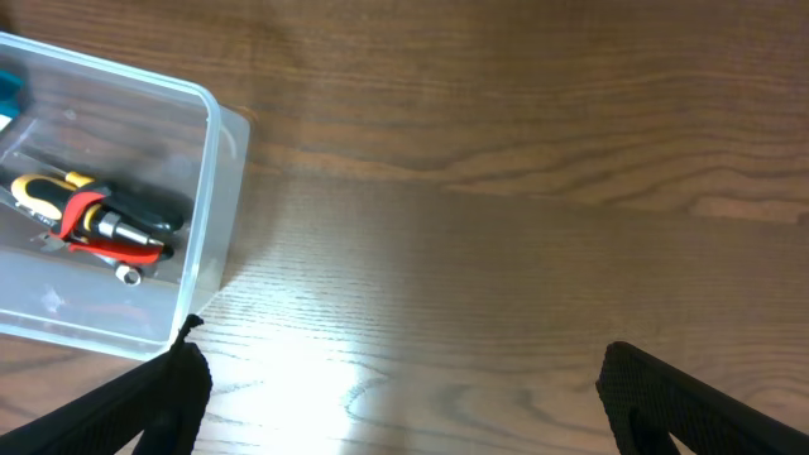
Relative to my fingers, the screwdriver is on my left.
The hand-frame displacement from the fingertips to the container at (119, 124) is 24.0 cm left, 0.6 cm up and 27.5 cm forward.
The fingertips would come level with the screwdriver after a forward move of 22.3 cm.
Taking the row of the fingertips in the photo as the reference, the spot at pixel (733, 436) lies below it.
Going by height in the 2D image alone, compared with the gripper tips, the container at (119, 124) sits higher.
